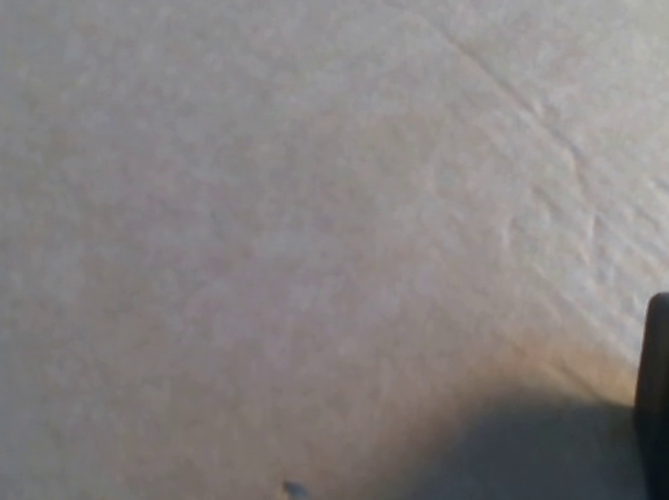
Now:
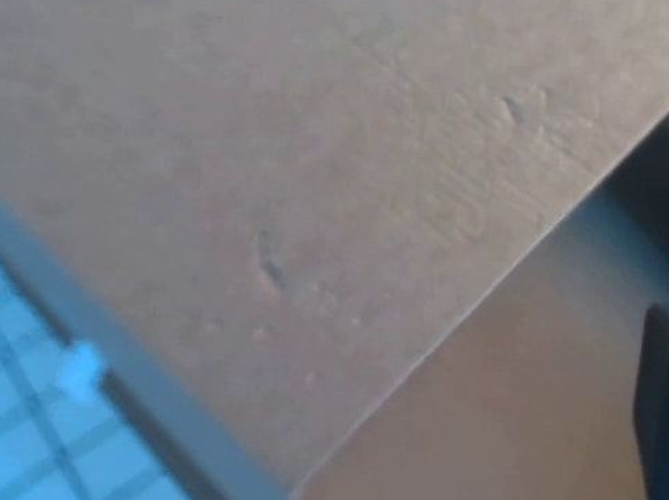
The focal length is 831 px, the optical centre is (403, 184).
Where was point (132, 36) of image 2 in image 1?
out of view
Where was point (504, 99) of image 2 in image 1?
out of view
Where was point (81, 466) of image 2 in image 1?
out of view
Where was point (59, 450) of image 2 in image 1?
out of view
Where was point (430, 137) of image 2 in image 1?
[616, 277]
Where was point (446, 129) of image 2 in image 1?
[643, 261]
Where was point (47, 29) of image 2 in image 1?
out of view
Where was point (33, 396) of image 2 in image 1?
out of view
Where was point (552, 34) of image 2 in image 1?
out of view
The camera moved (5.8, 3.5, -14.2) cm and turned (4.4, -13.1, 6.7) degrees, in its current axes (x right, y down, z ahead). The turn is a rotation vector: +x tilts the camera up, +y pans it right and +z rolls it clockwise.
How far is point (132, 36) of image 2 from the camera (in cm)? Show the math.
In image 1: out of view, so can't triangulate
Estimated depth ≈ 30.0 cm
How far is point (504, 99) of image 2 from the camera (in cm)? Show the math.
In image 1: out of view, so can't triangulate
Estimated depth ≈ 27.3 cm
